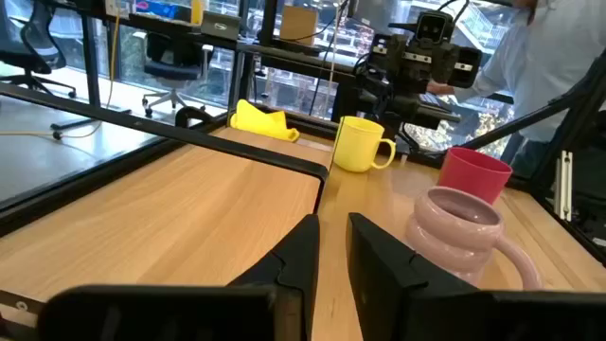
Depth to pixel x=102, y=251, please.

~0.287 metres.

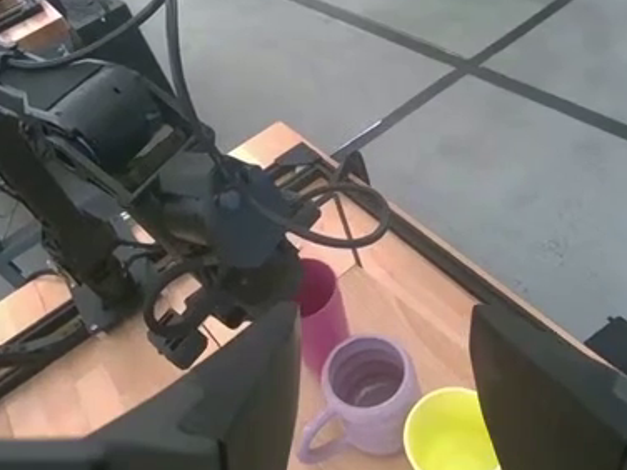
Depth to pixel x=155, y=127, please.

~0.394 metres.

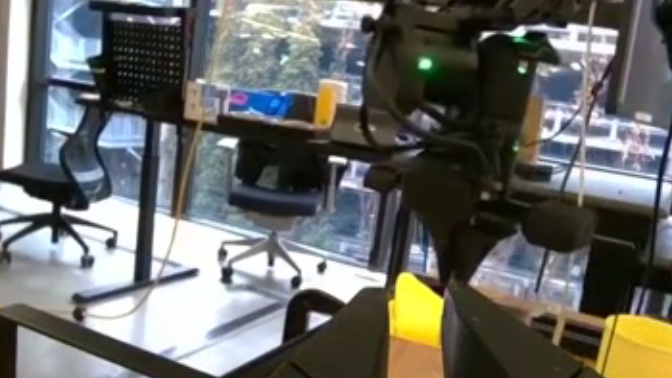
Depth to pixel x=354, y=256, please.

~3.675 metres.

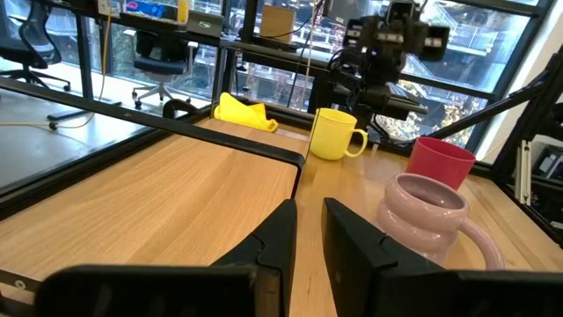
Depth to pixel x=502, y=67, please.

~3.259 metres.

